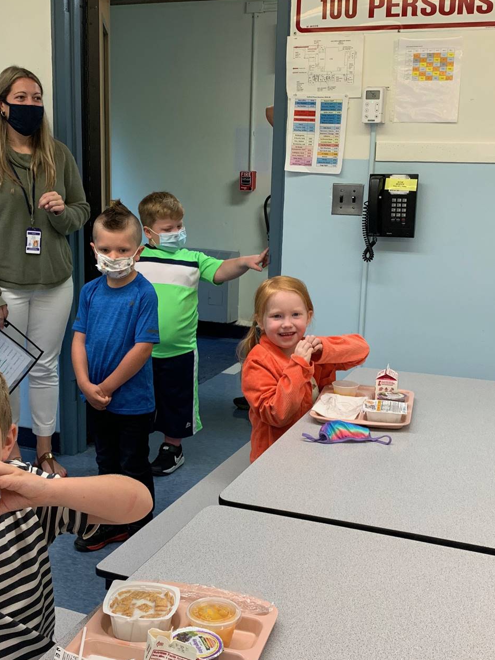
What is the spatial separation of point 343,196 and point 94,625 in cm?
228

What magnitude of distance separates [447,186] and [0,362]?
185 cm

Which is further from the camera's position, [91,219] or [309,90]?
[91,219]

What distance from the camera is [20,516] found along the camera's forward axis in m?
1.19

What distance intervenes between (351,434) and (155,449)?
83.4 inches

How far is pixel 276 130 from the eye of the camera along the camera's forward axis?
3.16 meters

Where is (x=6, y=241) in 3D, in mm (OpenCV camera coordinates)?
(-962, -352, 3159)

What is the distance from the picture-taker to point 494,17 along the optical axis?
9.15 feet

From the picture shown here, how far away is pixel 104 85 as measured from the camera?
367cm

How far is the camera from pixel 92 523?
4.09 ft

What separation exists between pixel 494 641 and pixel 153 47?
6.13 meters

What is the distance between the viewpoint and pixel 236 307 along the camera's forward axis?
6.35 metres

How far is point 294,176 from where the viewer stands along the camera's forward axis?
315 centimetres

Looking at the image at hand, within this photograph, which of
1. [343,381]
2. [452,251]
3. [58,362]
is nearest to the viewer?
[343,381]

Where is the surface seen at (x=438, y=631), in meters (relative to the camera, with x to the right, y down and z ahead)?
(0.26, 0.41, 1.09)

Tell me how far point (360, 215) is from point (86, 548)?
1580mm

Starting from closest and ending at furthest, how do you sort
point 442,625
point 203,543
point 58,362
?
point 442,625
point 203,543
point 58,362

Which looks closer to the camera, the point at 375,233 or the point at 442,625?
the point at 442,625

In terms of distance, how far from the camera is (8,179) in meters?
3.10

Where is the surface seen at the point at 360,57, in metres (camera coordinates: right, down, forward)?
(0.40, -0.98, 2.95)

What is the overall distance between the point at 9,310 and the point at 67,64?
1070 mm

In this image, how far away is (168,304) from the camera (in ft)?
10.6

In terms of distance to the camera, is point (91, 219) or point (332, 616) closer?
point (332, 616)
